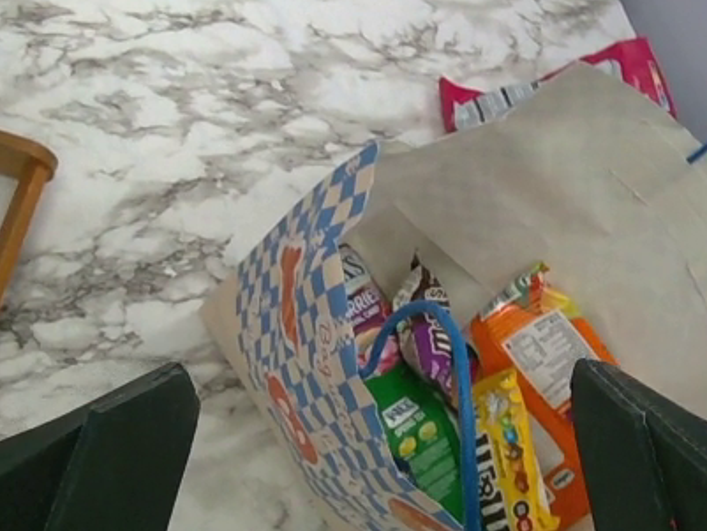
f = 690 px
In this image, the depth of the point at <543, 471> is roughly 17.9in.
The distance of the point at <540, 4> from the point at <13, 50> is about 22.4in.
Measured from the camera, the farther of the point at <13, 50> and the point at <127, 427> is the point at <13, 50>.
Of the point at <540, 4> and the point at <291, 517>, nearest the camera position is the point at <291, 517>.
